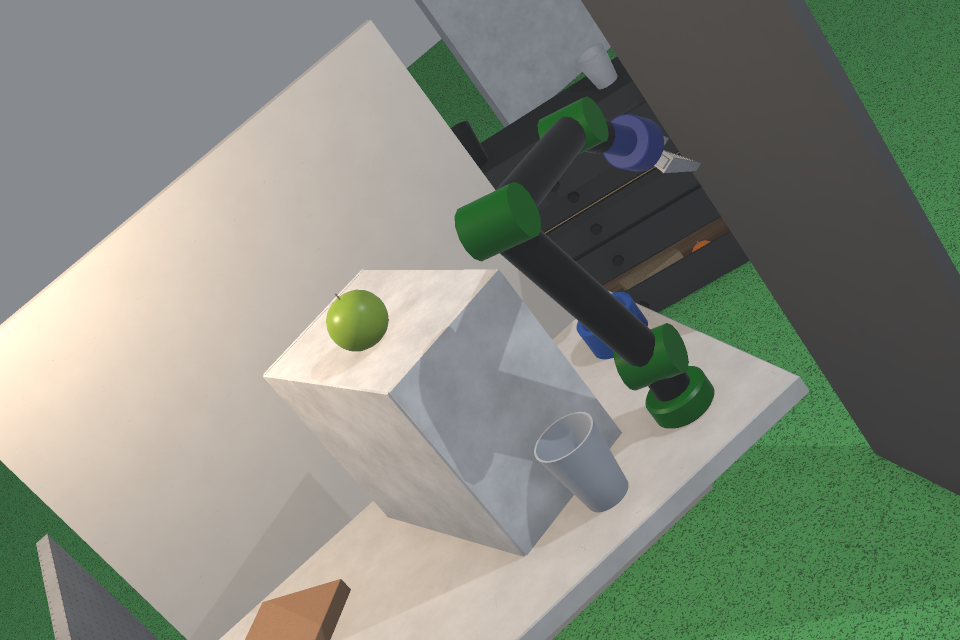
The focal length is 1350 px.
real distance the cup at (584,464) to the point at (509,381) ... 0.5 feet.
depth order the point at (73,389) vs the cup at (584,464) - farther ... The point at (73,389).
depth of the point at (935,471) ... 7.3 feet.
